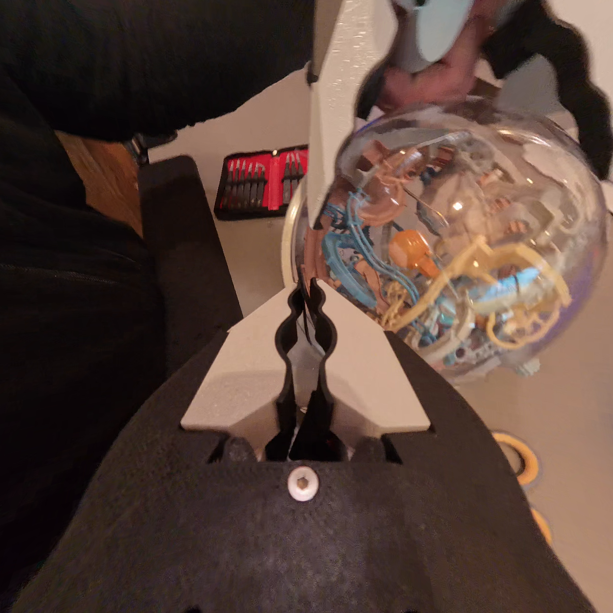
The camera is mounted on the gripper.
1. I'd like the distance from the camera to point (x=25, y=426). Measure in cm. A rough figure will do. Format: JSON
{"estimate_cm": 15}
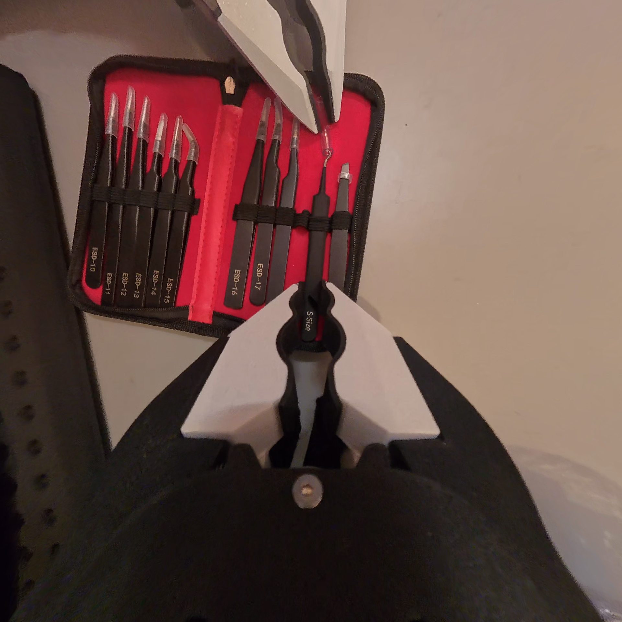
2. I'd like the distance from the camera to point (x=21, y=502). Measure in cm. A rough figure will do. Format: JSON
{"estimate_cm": 16}
